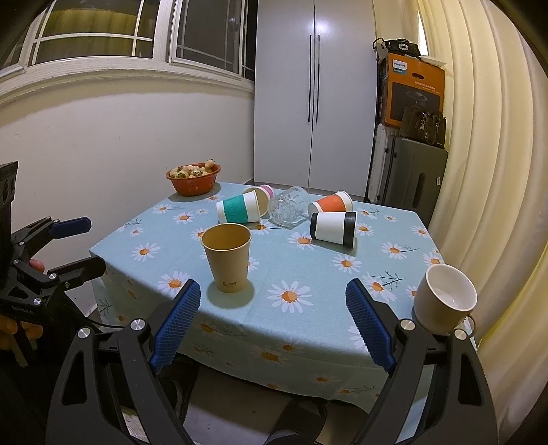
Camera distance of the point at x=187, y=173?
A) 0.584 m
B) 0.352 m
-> A) 0.584 m
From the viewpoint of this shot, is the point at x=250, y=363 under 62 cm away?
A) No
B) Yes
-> B) Yes
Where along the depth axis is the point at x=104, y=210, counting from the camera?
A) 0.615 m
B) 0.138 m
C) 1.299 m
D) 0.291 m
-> A) 0.615 m
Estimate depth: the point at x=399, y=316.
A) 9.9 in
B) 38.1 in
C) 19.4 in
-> A) 9.9 in
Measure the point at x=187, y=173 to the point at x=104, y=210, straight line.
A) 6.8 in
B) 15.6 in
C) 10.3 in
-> B) 15.6 in
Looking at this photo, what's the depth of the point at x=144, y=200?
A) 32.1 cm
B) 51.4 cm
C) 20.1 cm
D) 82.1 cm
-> D) 82.1 cm
